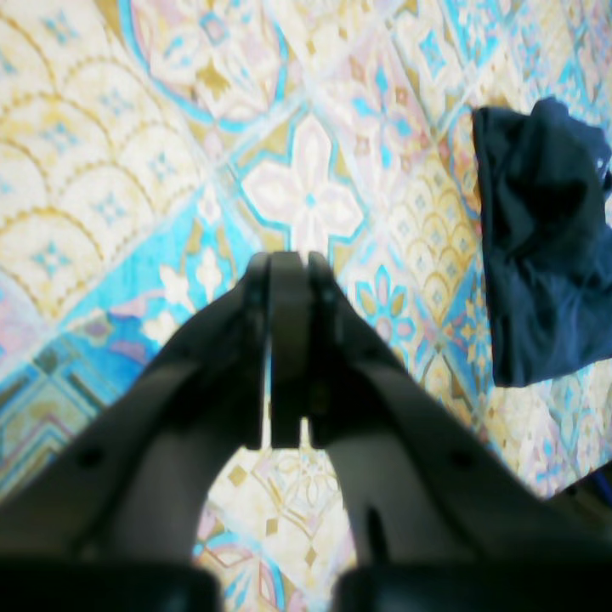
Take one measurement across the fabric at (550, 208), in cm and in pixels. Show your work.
True size ≈ 24.1 cm
Endpoints: (541, 100), (565, 374)
Size in the image = √((565 − 541)² + (374 − 100)²) = 275 px
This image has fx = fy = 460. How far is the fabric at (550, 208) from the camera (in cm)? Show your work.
Depth = focal length × true size ÷ size in the image = 460 × 24.1 ÷ 275 = 40.3 cm
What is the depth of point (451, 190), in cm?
34.0
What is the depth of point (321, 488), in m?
0.236
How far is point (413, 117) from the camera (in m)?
0.308
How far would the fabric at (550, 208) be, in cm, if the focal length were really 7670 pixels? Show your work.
Depth = focal length × true size ÷ size in the image = 7670 × 24.1 ÷ 275 = 672.2 cm
